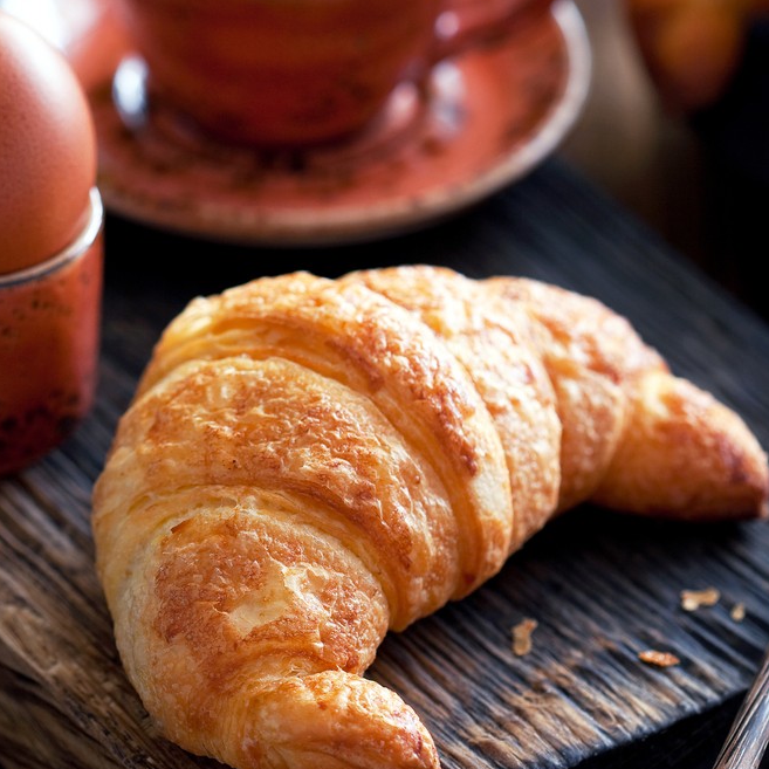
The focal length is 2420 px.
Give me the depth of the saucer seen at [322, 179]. 0.507 metres.
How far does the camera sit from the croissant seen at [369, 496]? 0.389 metres.
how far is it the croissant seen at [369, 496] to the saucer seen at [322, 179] 0.132 metres.
